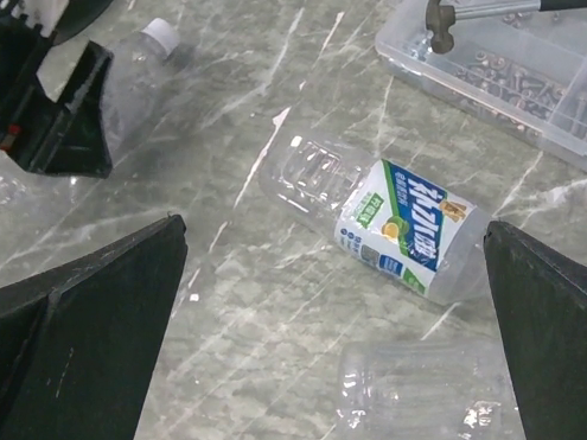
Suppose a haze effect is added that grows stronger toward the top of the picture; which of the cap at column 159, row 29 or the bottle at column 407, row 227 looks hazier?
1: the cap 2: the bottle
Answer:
1: the cap
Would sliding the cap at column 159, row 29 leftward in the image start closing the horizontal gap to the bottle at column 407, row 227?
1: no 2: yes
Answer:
1: no
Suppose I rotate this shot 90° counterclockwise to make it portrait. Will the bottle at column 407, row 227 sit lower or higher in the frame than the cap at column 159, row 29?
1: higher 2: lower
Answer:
1: higher
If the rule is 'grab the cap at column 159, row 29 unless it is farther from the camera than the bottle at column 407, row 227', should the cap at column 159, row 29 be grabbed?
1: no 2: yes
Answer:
1: no
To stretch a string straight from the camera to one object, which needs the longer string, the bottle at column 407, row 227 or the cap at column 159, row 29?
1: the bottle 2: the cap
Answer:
2: the cap
